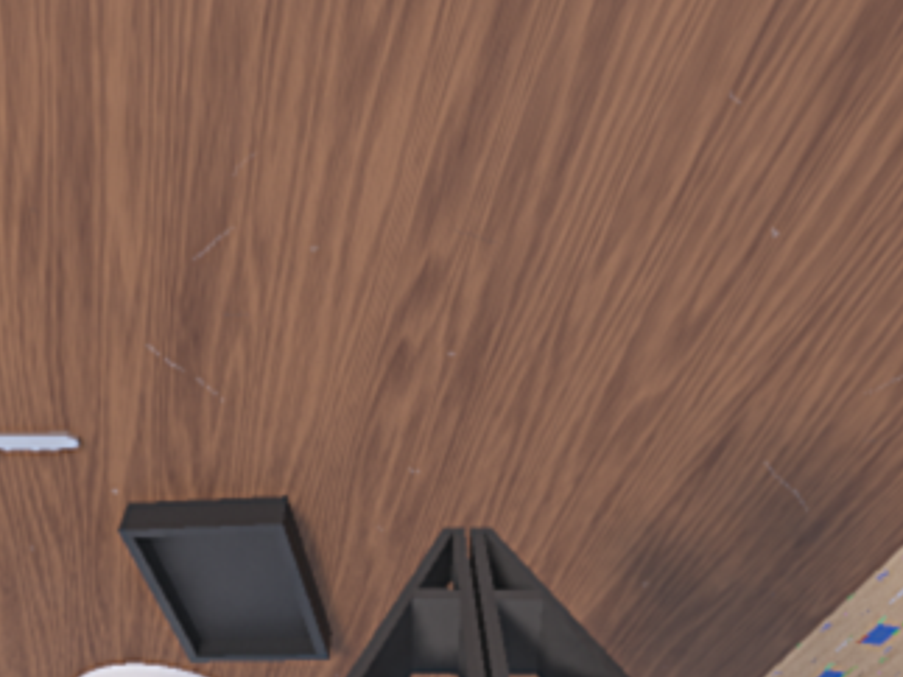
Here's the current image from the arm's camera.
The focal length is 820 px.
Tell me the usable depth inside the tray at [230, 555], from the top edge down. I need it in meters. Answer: 0.008 meters
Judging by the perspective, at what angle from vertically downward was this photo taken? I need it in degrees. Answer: 41 degrees
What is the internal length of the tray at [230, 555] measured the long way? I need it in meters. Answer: 0.084 meters
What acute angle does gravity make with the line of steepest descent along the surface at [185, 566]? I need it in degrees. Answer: 90 degrees
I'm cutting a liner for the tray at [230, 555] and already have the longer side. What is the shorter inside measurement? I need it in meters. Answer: 0.052 meters
